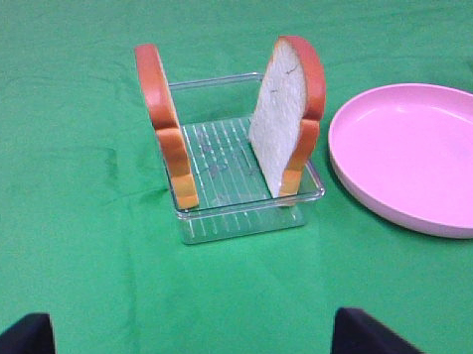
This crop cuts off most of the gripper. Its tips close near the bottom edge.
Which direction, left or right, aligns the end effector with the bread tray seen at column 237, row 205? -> That's right.
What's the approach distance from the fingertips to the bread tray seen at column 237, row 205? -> 28.7 cm from the fingertips.
